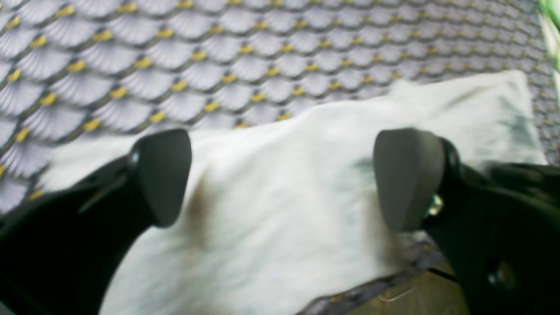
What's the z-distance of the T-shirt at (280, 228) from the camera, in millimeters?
177 mm
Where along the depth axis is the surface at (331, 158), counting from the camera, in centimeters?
19.4 cm
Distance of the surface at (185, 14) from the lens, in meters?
0.183 m
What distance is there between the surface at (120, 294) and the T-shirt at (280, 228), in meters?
0.105 m
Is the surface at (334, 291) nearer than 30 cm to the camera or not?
yep
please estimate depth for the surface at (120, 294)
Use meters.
0.138 m
